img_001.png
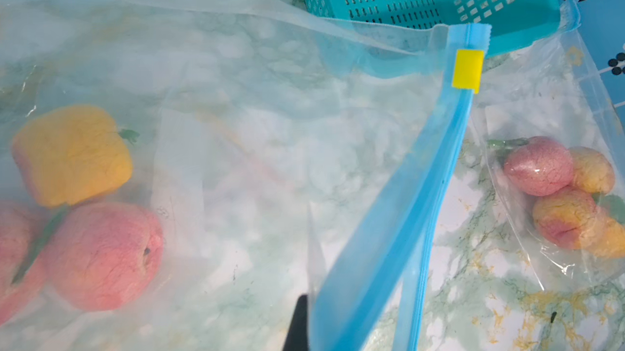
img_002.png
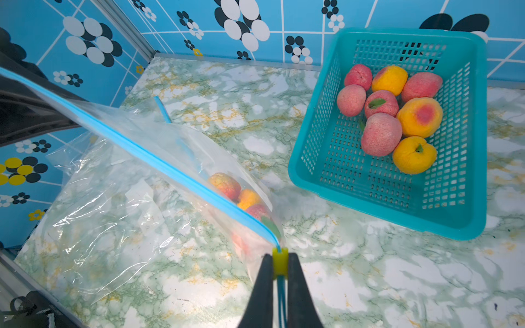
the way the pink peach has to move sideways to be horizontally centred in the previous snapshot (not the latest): right.
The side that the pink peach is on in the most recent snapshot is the right.
